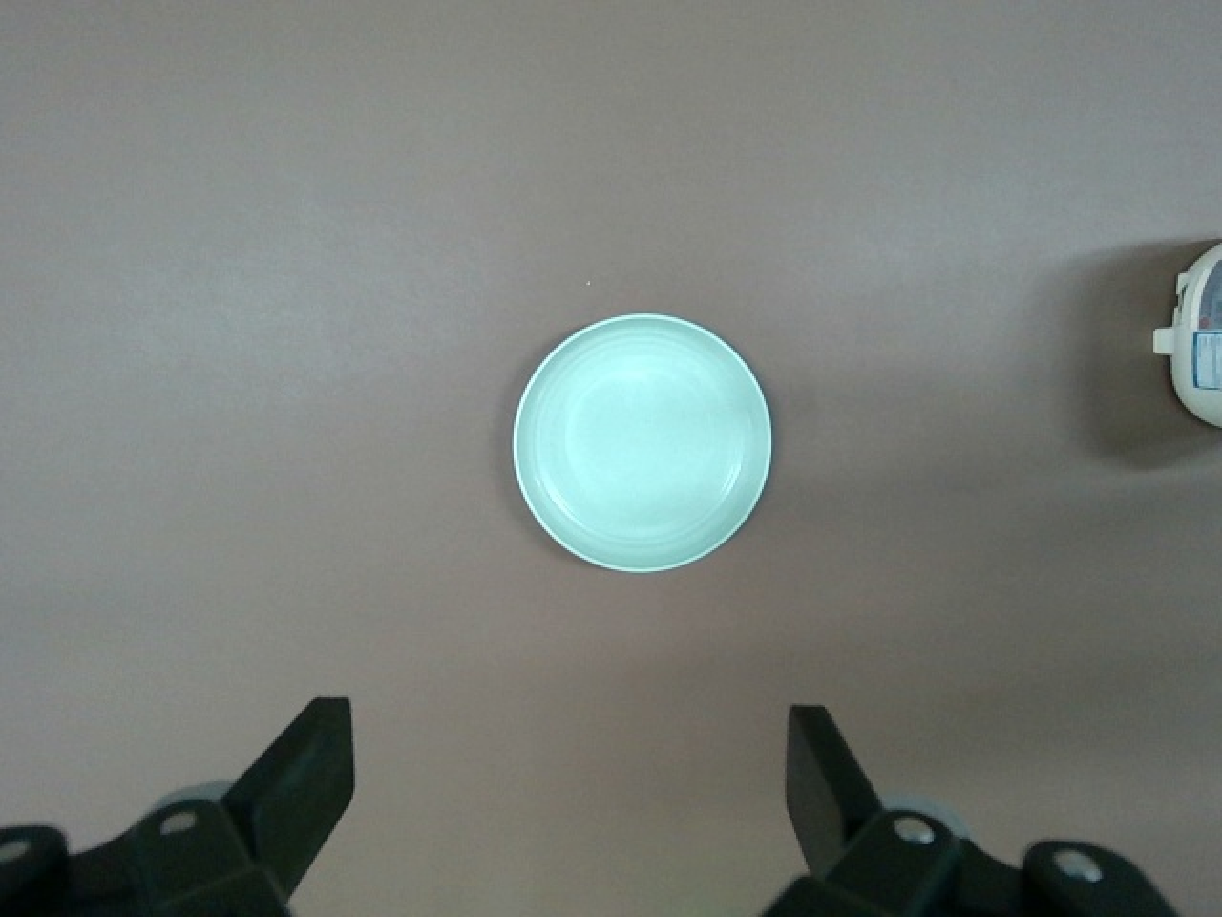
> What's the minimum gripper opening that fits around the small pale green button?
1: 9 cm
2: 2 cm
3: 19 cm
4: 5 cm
3
